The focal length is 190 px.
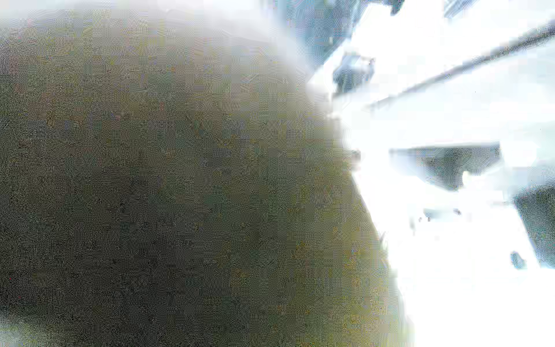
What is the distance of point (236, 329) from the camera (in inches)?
1.96

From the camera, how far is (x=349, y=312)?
0.057 m

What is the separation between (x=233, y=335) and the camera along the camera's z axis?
0.050 metres

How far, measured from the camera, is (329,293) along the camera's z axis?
0.185ft

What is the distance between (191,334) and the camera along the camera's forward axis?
0.048 metres
